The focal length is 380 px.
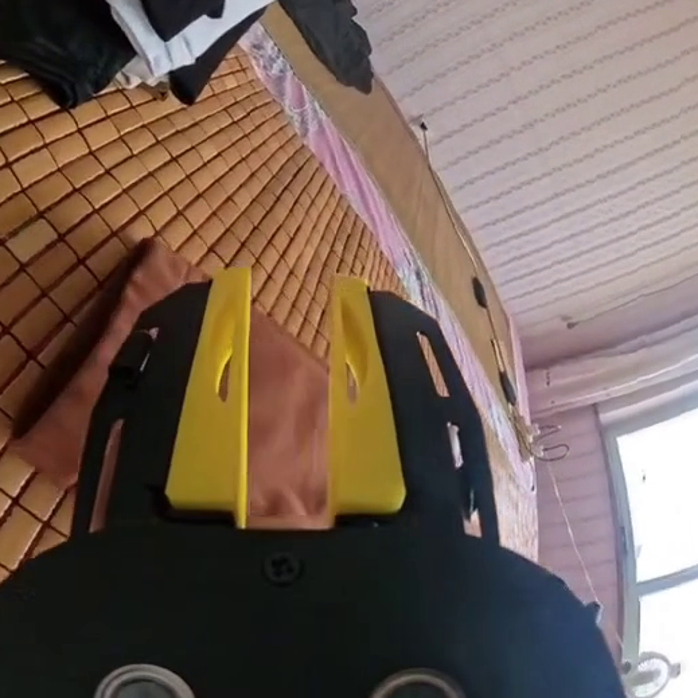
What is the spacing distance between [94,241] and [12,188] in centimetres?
8.7

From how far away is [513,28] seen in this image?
1.28 m

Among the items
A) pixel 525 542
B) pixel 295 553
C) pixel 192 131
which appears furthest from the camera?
pixel 525 542

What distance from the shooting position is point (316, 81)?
2.742 feet

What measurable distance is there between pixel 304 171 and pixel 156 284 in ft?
1.37

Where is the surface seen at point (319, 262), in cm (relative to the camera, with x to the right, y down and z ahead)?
(-4.7, -13.7, 59.6)

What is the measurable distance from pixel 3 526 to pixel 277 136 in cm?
66.2

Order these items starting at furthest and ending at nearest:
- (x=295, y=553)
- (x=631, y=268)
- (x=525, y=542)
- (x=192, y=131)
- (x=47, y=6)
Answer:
(x=631, y=268) > (x=525, y=542) > (x=192, y=131) > (x=47, y=6) > (x=295, y=553)

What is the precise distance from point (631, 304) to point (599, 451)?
103.5cm

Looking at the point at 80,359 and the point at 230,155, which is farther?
the point at 230,155

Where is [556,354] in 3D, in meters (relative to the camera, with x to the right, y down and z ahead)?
(1.627, 0.098, 2.793)

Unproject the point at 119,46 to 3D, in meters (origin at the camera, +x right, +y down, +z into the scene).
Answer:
(-0.224, -0.291, 0.246)

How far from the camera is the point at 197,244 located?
1.252 ft

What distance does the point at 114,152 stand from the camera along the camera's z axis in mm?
298

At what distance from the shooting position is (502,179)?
1890 millimetres

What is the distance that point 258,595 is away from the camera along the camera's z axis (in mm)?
50

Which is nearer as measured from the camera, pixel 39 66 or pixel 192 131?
pixel 39 66

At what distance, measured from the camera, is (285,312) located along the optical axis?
489 millimetres

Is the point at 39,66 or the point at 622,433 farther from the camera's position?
the point at 622,433

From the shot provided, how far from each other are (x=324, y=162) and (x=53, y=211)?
597 millimetres

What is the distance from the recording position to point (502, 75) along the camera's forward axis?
1.47 meters

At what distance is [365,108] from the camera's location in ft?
3.70

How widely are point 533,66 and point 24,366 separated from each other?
2144mm
